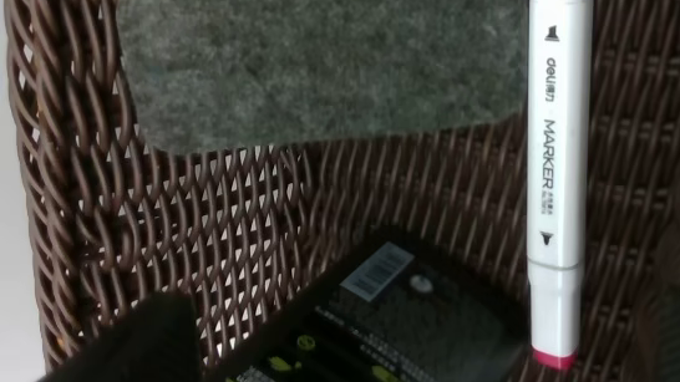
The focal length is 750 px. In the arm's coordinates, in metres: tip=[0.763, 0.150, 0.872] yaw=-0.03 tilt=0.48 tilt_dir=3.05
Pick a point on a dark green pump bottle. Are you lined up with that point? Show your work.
Dark green pump bottle: at (373, 351)
Where the gripper would land: (605, 99)
Error right in the picture ~ -0.045 m
Error up in the picture ~ -0.063 m
Picture right, in the arm's axes = (cos(yaw), sin(yaw)) = (cos(-0.03), sin(-0.03)) = (1.000, -0.030)
Picture up, in the arm's axes = (-sin(yaw), cos(yaw)) = (0.030, 1.000)
Move = error right * picture right + error up * picture up = -0.045 * (1.000, -0.030) + (-0.063) * (0.030, 1.000) = (-0.047, -0.062) m
Target = tip + move = (0.763, 0.150) + (-0.047, -0.062) = (0.716, 0.088) m
Distance to move = sqrt((-0.047)**2 + (-0.062)**2) = 0.078 m
Lined up (within 0.02 m)? 0.078 >= 0.02, so no
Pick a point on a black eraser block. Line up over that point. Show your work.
Black eraser block: at (320, 50)
Where the gripper would land: (605, 99)
Error right in the picture ~ -0.069 m
Error up in the picture ~ 0.018 m
Picture right, in the arm's axes = (cos(yaw), sin(yaw)) = (cos(-0.03), sin(-0.03)) = (1.000, -0.030)
Picture up, in the arm's axes = (-sin(yaw), cos(yaw)) = (0.030, 1.000)
Move = error right * picture right + error up * picture up = -0.069 * (1.000, -0.030) + 0.018 * (0.030, 1.000) = (-0.068, 0.020) m
Target = tip + move = (0.763, 0.150) + (-0.068, 0.020) = (0.695, 0.170) m
Distance to move = sqrt((-0.068)**2 + 0.020**2) = 0.071 m
Already lined up (within 0.02 m)? 0.071 >= 0.02, so no
